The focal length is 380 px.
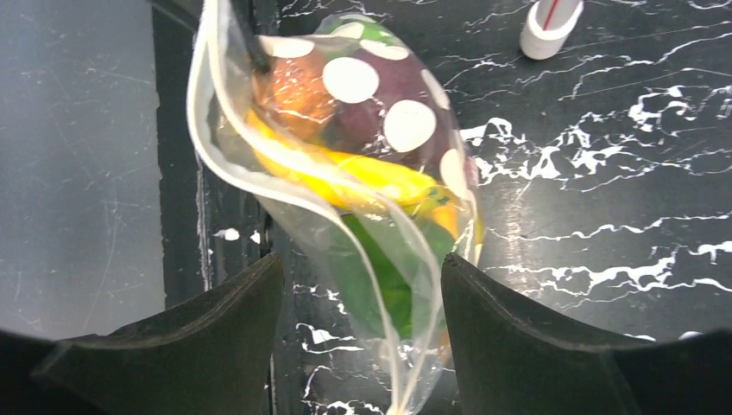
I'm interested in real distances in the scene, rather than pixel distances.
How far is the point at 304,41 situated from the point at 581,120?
24.2 centimetres

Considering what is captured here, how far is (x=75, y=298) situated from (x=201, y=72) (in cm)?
41.7

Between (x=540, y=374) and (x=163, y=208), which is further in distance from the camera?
(x=163, y=208)

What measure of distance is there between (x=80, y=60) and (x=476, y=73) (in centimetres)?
45.9

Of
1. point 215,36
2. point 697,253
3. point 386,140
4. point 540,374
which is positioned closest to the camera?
point 540,374

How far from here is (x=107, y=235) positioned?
1.407 feet

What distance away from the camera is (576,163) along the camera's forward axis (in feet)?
1.029

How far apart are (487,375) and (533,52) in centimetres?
29.1

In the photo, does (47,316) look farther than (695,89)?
Yes

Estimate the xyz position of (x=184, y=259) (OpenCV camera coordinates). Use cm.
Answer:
(-19.7, 5.2, 40.3)

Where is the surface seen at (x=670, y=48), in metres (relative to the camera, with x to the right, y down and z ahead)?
(0.245, -0.131, 0.299)

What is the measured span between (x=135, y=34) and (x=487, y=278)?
0.490 meters

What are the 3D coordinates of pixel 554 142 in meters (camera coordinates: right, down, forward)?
(0.161, -0.059, 0.318)

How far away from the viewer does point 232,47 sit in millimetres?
172

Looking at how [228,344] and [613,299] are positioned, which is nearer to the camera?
[228,344]

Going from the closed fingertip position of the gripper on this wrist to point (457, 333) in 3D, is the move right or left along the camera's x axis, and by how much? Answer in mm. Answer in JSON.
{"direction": "right", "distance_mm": 31}

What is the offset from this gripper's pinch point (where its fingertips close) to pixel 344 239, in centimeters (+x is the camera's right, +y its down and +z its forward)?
(-0.8, -0.6, 2.7)

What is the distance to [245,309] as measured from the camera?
9.9cm

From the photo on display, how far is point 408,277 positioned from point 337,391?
0.236 meters

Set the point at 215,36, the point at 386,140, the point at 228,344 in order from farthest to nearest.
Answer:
the point at 386,140, the point at 215,36, the point at 228,344

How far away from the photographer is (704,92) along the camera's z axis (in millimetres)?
292

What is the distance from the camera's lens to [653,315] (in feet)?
0.977

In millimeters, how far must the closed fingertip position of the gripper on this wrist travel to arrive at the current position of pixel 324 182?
51

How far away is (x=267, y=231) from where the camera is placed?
39.0 cm

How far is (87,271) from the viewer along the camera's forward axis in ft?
1.429

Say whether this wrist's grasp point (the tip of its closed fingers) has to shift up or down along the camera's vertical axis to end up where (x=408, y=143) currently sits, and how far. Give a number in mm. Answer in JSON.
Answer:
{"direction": "up", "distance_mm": 55}

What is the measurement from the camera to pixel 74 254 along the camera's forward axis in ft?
1.447
